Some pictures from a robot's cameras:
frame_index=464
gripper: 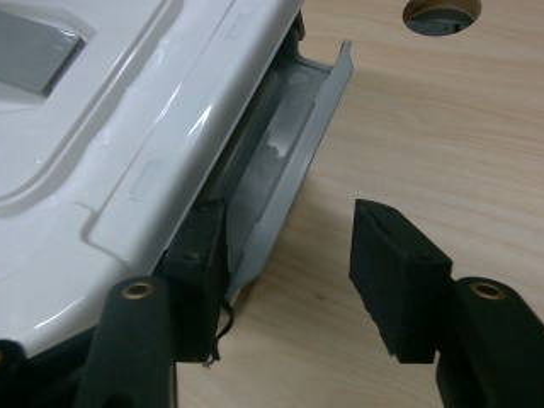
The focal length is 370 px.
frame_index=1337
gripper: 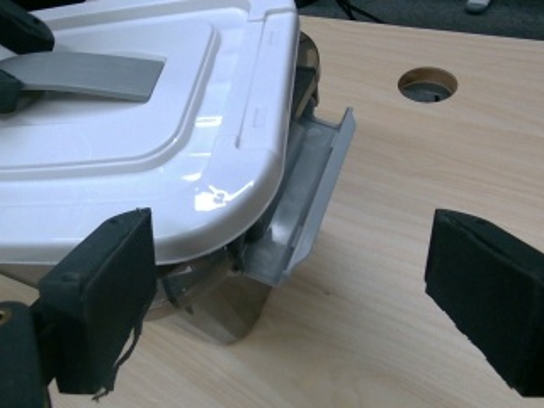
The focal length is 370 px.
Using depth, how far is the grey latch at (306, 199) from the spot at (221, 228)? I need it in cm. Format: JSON {"estimate_cm": 5.4}
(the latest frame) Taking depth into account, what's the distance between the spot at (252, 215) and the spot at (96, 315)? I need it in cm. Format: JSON {"estimate_cm": 6.7}
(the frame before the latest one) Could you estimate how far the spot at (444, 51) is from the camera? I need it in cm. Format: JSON {"estimate_cm": 24.8}
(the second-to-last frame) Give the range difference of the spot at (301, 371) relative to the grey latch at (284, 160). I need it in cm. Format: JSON {"estimate_cm": 5.7}
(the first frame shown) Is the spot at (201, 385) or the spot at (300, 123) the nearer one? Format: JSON {"estimate": "spot at (300, 123)"}
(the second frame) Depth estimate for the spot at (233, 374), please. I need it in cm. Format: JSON {"estimate_cm": 22.2}
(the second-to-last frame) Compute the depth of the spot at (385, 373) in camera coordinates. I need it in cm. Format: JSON {"estimate_cm": 17.3}
